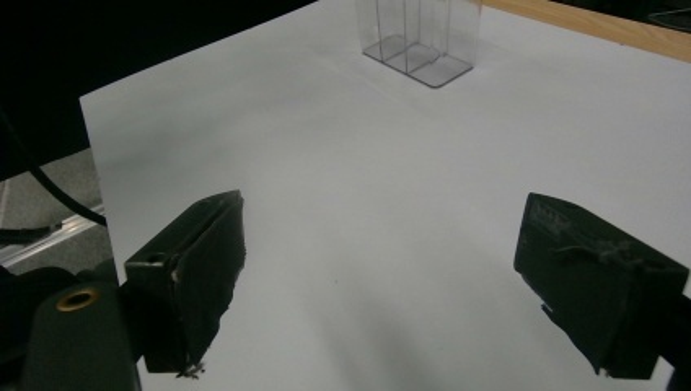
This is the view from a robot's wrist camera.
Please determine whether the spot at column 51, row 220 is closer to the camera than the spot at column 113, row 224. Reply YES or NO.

NO

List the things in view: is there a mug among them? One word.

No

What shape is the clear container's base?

Roughly rectangular, with rounded corners

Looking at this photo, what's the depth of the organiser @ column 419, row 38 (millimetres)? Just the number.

337

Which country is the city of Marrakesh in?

Marrakesh is in Morocco.

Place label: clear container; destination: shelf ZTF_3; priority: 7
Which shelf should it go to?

Shelf ZTF_3

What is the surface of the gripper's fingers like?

The dark finger pads look scuffed and worn, with ragged edges.

